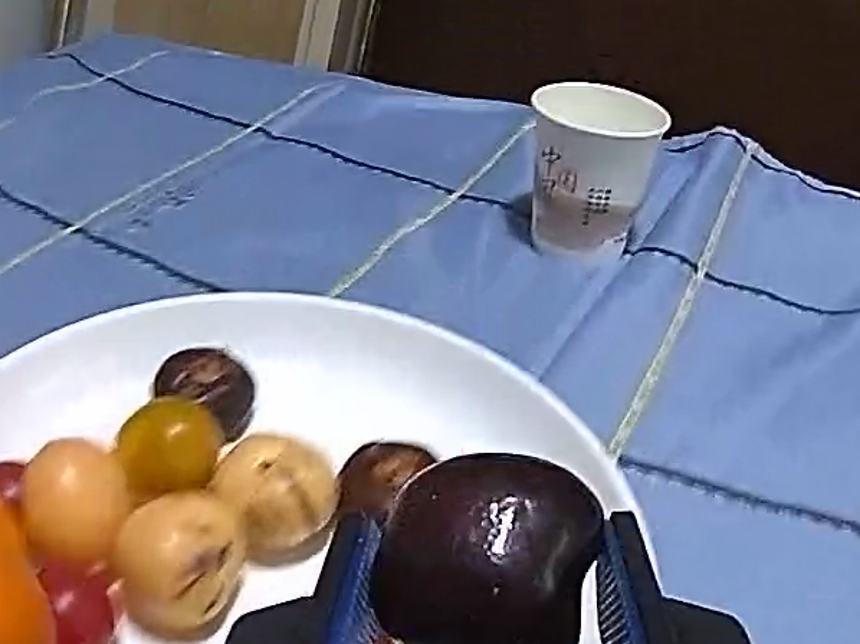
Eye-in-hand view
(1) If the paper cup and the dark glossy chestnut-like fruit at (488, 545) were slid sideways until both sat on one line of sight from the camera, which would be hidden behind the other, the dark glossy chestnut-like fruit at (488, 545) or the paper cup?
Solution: the paper cup
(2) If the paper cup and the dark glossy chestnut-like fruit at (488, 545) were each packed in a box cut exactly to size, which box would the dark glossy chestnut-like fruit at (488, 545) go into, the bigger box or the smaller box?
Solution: the smaller box
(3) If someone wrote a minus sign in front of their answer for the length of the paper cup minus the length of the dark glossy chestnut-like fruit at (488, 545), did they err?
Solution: yes
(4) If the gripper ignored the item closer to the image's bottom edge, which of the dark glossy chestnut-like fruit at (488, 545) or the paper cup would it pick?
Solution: the paper cup
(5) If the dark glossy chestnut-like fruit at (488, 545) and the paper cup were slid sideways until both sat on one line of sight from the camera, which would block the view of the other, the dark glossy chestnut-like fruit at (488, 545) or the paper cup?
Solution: the dark glossy chestnut-like fruit
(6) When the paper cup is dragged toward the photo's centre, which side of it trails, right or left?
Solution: right
